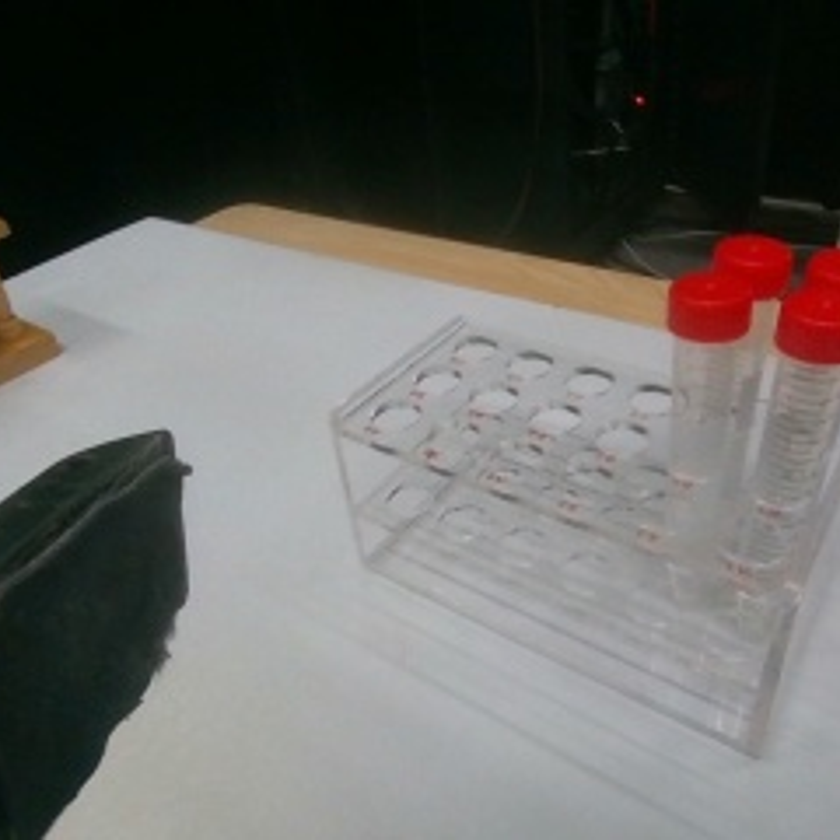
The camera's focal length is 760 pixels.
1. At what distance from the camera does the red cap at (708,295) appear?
18.7 centimetres from the camera.
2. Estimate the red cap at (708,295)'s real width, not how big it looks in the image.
1.9 centimetres or so.
